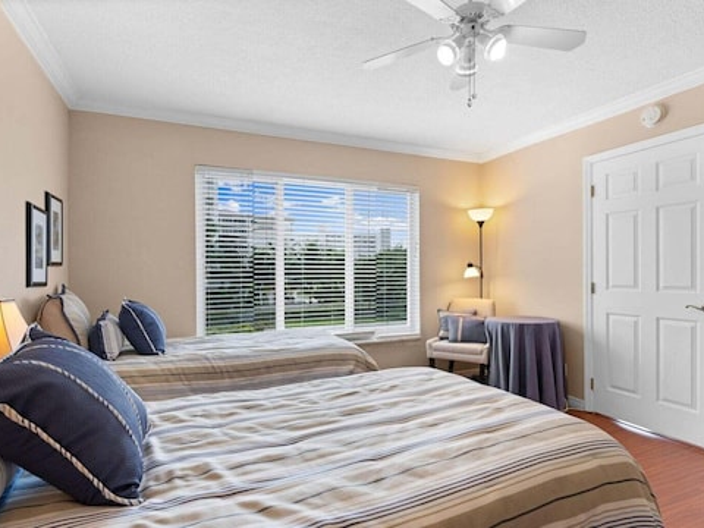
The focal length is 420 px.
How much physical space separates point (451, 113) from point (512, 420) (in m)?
2.94

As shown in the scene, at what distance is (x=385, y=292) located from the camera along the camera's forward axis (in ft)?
15.3

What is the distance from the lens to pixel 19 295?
2.32 m

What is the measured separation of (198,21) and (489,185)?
3.63 metres

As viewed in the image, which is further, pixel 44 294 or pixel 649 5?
pixel 44 294

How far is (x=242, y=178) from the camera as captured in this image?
155 inches

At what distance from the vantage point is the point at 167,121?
3639 millimetres

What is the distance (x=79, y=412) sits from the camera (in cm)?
95

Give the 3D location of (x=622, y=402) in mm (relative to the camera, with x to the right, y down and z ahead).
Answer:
(2228, 1143, 3553)

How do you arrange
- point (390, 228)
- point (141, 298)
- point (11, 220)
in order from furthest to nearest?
point (390, 228)
point (141, 298)
point (11, 220)

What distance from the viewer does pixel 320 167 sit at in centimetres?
428

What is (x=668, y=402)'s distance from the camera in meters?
3.22

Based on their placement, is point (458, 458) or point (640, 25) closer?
point (458, 458)

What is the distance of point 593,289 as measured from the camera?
12.4 ft

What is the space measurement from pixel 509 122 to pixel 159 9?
3023 millimetres

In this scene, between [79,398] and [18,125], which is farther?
[18,125]

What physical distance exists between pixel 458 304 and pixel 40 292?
381cm

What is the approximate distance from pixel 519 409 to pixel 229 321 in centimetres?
293

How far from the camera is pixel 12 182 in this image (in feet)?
7.14

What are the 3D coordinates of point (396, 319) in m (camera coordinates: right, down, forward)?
(0.49, 0.61, 4.71)

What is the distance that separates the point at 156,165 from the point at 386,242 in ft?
7.85

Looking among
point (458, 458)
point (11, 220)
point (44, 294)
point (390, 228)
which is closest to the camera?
point (458, 458)

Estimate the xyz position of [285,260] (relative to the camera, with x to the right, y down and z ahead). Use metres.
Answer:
(-0.66, -0.04, 4.14)
